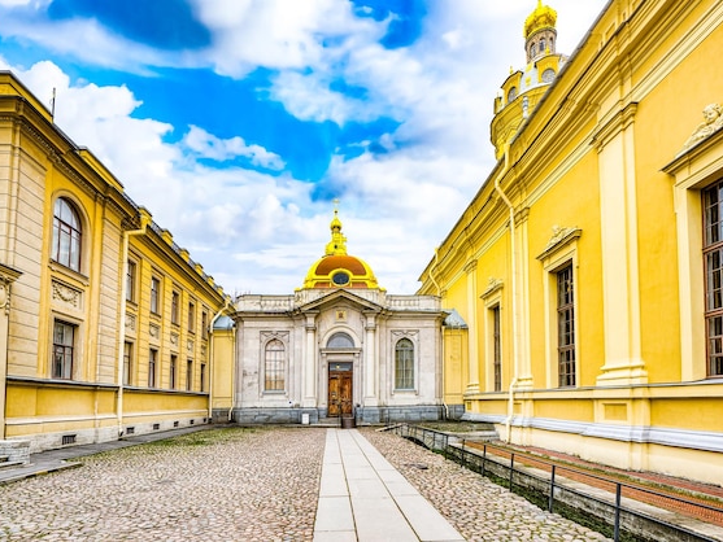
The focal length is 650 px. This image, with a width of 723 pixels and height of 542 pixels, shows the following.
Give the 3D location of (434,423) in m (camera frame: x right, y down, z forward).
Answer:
(2.96, 6.21, 26.41)

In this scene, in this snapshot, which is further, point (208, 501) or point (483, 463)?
point (483, 463)

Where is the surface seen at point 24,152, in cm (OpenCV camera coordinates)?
(-808, -284, 1537)

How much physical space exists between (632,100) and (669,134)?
1578mm

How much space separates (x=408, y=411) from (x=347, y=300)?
591 cm

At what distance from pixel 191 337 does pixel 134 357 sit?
867 cm

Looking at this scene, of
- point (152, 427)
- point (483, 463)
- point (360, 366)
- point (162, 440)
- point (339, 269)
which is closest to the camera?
point (483, 463)

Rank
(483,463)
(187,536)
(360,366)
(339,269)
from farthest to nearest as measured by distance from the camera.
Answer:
(339,269) → (360,366) → (483,463) → (187,536)

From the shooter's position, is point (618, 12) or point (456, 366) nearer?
point (618, 12)

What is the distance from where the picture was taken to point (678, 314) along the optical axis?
10.7 metres

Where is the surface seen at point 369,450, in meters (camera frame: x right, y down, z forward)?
(0.20, 4.65, 16.76)

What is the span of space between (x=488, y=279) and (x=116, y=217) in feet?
44.0

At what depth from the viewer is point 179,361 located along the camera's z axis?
2936cm

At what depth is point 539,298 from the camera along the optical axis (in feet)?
58.7

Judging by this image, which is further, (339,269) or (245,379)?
(339,269)

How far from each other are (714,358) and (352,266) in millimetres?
38407

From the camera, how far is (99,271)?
19.7m

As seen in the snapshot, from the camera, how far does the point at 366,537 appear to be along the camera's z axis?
7.04 m

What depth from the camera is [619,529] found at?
23.2 feet

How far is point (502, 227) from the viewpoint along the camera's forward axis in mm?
22085

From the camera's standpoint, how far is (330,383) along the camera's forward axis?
100ft

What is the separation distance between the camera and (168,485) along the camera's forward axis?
1088 centimetres

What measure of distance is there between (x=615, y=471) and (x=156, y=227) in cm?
2098
